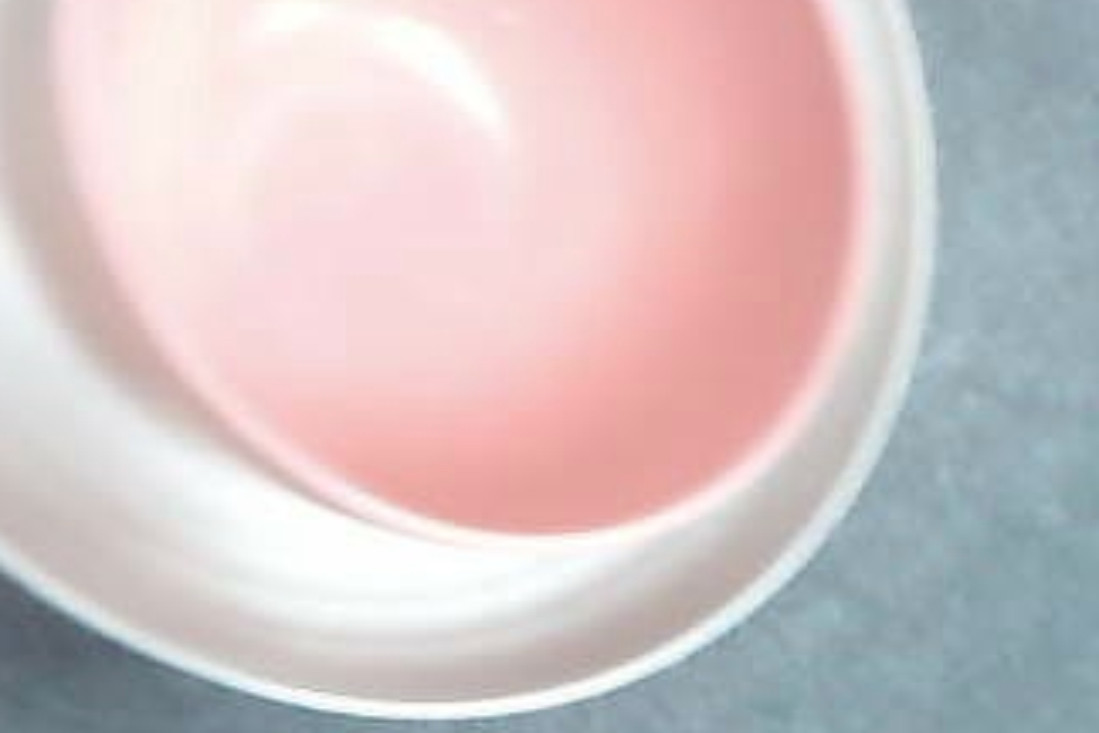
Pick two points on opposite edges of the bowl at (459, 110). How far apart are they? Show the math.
Actual size ≈ 13.6 cm
Opposite edges: (66, 146), (851, 90)
Size in the image = √((851 − 66)² + (146 − 90)²) = 787 px
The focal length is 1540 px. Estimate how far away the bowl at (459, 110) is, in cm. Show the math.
Depth = focal length × actual size ÷ size in the image = 1540 × 13.6 ÷ 787 = 26.6 cm
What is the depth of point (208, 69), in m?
0.267
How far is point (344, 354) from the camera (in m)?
0.269
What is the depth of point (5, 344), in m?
0.241
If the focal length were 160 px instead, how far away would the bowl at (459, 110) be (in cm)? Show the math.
Depth = focal length × actual size ÷ size in the image = 160 × 13.6 ÷ 787 = 2.8 cm
